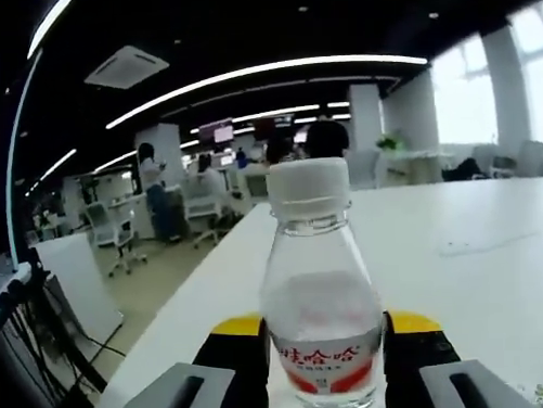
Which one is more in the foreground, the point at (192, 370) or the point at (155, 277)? the point at (192, 370)
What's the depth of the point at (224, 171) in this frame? 339 cm
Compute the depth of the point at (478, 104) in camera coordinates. 211 cm
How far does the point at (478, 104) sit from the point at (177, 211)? 475 cm
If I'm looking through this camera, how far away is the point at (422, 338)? 6 cm
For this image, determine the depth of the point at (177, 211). 322 cm
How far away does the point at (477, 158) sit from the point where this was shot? 195 cm
